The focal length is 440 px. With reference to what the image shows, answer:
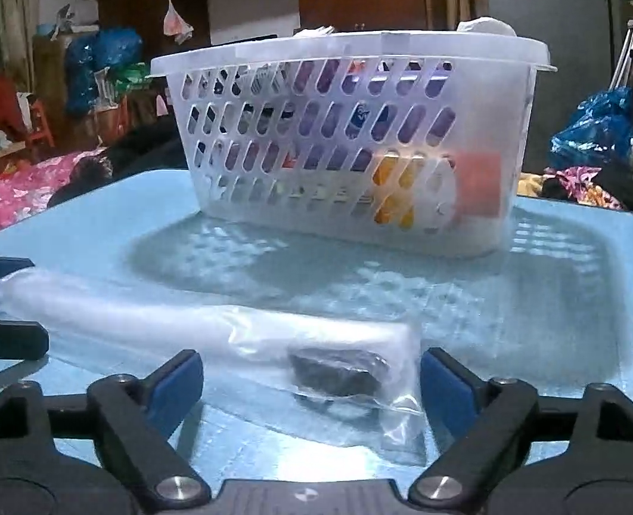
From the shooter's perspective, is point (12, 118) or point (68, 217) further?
point (12, 118)

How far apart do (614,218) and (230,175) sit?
317mm

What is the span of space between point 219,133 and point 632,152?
1.510 meters

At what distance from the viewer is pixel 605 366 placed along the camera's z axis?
158 mm

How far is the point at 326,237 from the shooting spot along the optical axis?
0.302 m

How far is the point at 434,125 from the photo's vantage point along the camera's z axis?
229 millimetres

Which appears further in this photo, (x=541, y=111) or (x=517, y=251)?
(x=541, y=111)

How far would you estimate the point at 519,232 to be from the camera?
0.296m

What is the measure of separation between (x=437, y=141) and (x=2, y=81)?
137.61 inches

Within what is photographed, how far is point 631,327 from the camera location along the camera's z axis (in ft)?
0.588

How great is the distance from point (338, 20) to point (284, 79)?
2.471m

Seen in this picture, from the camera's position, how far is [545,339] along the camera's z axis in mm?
181

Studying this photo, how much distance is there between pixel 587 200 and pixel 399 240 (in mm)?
1035

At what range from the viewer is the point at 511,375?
162 mm

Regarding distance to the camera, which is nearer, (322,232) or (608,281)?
(608,281)

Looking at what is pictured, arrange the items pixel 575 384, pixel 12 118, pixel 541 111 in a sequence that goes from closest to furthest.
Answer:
pixel 575 384, pixel 541 111, pixel 12 118

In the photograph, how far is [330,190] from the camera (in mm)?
284

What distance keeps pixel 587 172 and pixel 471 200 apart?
1.130 m

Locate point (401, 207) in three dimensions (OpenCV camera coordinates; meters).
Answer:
(0.052, -0.030, 0.266)

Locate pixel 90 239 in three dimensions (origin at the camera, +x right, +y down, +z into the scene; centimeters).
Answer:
(-18.4, -1.4, 32.9)

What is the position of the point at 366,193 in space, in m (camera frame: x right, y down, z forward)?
(0.031, -0.040, 0.272)

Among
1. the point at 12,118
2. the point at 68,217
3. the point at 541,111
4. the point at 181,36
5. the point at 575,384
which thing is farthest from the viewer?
the point at 181,36

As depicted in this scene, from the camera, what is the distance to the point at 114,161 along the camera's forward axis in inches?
55.94
